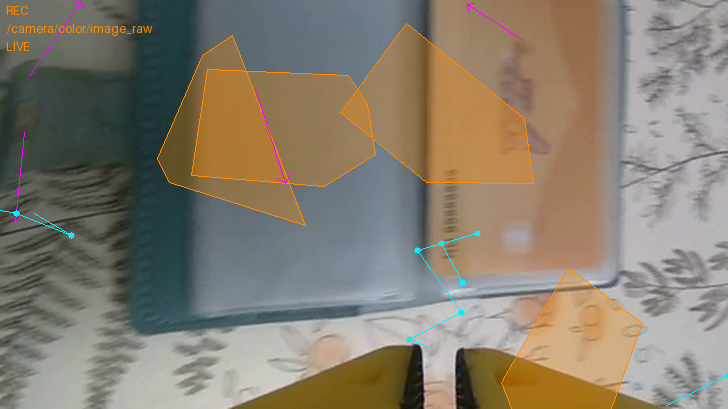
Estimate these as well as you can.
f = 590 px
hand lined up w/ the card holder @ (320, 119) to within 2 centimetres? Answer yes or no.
No.
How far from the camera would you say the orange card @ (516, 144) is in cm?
~17.2 centimetres.
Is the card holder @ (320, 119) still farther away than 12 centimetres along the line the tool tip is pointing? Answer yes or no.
No.
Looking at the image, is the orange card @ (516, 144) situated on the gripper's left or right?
Right.
